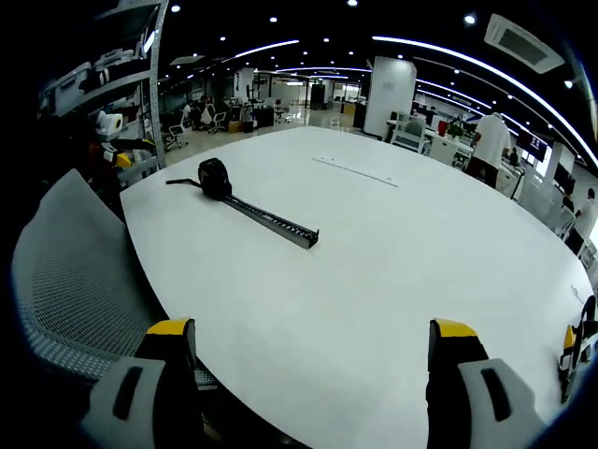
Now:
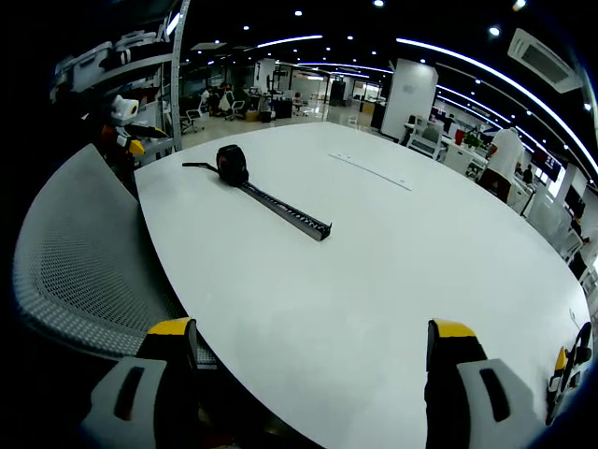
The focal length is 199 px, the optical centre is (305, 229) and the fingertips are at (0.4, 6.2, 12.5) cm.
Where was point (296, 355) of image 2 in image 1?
[294, 367]
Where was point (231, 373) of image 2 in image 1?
[229, 391]
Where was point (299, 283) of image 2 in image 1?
[291, 294]
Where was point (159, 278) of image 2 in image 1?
[150, 302]
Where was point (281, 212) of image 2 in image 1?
[267, 223]
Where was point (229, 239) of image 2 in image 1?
[216, 255]
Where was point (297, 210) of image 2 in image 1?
[283, 219]
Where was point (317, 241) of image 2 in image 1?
[305, 249]
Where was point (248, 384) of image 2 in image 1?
[248, 401]
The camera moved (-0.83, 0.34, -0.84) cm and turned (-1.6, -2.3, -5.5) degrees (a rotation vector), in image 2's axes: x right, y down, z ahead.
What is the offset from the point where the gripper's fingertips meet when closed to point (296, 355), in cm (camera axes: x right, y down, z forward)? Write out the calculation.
Same point in image 1: (294, 367)
Lens distortion: too large to triangulate
Depth by eye ≈ 18.5 cm
Right of the camera ≈ -1.0 cm
Down from the camera ≈ 13.8 cm
From the fingertips = (right, down, depth) − fingertips = (-1.0, 13.8, 18.5) − (0.4, 6.2, 12.5) = (-1.4, 7.6, 6.0) cm
Would closing now pinch that exact spot? no
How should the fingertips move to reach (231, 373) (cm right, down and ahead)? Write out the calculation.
Same point in image 1: (229, 391)
Lens distortion: too large to triangulate
Depth by eye ≈ 15.8 cm
Right of the camera ≈ -7.9 cm
Down from the camera ≈ 15.2 cm
From the fingertips = (right, down, depth) − fingertips = (-7.9, 15.2, 15.8) − (0.4, 6.2, 12.5) = (-8.3, 9.0, 3.3) cm
Would closing now pinch that exact spot? no
